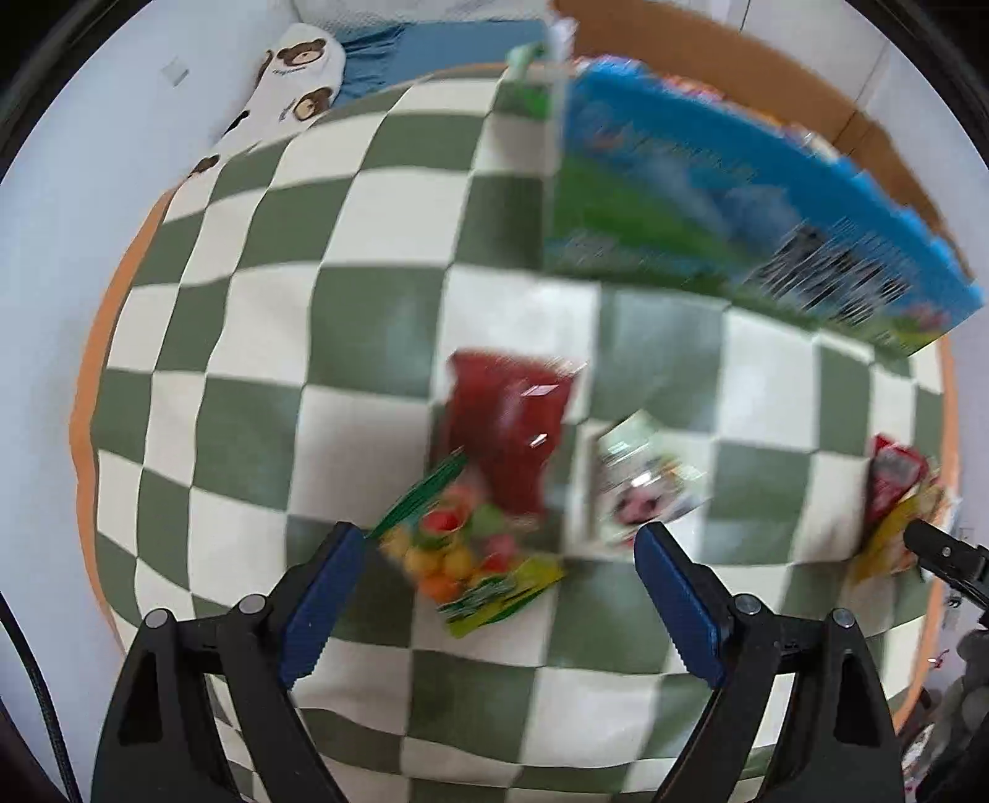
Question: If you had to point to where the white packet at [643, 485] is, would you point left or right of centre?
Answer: Right

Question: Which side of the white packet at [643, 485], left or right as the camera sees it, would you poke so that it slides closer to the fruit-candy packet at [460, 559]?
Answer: Right

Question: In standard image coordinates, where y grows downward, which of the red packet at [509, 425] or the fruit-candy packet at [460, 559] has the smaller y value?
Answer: The red packet

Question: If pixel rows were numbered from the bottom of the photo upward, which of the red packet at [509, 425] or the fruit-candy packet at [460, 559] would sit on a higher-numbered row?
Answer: The red packet

